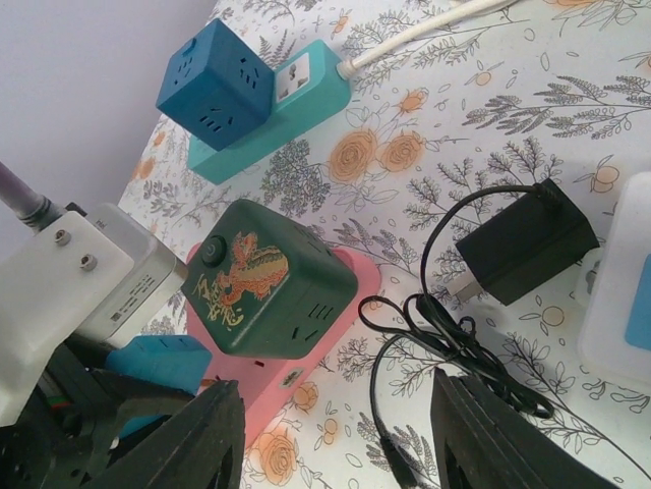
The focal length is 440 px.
A list sorted from nearest to farthest from the camera puts the teal power strip before the plug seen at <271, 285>. Is that order correct or wrong?
wrong
If this scene were split into depth-ordered layers for compositing, would the layer for the blue cube seen at <217, 84> sit below the layer for the plug?
yes
To keep a napkin apart from the blue cube seen at <217, 84>, which side of the photo, right or left, should it be placed on?
right
If every pixel's x were replaced by width minus x, which side would the blue cube seen at <217, 84> land on, left or right?
right
